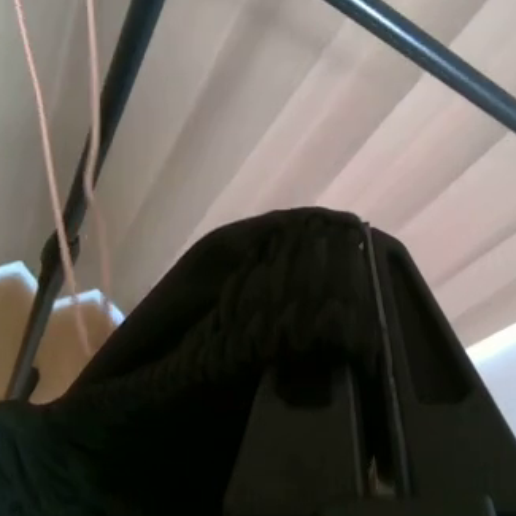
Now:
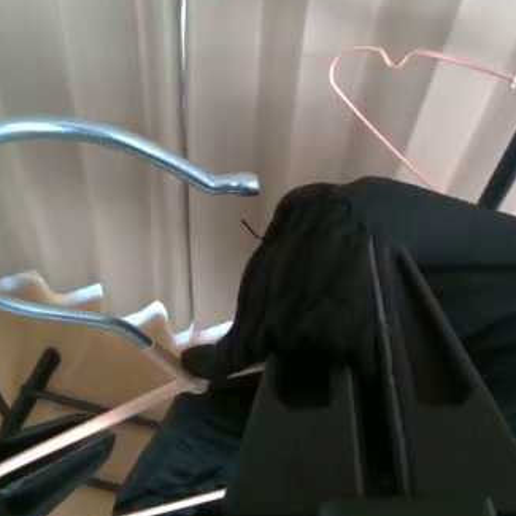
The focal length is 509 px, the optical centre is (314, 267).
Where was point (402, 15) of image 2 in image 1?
out of view
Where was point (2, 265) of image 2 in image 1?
out of view
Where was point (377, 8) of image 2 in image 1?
out of view
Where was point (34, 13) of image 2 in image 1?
out of view
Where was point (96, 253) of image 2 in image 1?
out of view
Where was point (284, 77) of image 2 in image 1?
out of view
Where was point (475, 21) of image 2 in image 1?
out of view
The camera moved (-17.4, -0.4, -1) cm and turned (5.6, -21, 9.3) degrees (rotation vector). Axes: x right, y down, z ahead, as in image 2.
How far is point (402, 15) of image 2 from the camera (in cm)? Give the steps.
Same point in image 1: out of view, so can't triangulate
Depth by eye ≈ 71.7 cm
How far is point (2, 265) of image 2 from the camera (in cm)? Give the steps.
Same point in image 1: out of view, so can't triangulate
Depth by eye ≈ 134.6 cm
